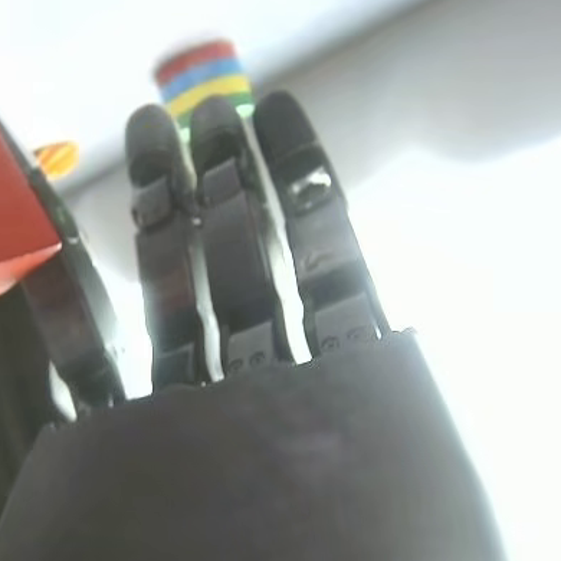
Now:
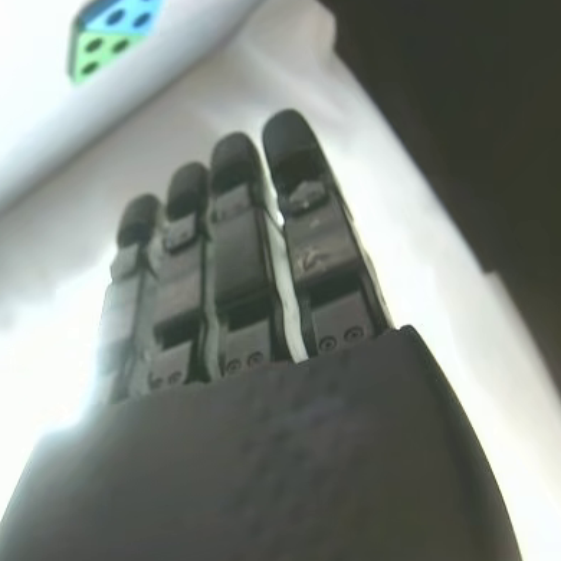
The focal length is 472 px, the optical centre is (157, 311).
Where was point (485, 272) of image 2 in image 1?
out of view
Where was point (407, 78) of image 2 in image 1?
out of view
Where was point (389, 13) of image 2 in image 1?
out of view
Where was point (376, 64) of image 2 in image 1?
out of view
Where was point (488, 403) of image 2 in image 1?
out of view
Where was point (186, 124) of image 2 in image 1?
out of view
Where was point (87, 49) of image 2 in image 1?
out of view
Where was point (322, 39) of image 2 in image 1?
out of view
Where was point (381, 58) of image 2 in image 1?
out of view
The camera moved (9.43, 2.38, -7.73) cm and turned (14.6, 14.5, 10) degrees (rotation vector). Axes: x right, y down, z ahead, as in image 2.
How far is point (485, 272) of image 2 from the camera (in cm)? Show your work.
Same point in image 1: out of view, so can't triangulate
Depth ≈ 36.4 cm
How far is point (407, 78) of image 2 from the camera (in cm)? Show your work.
Same point in image 1: out of view, so can't triangulate
Depth ≈ 34.7 cm
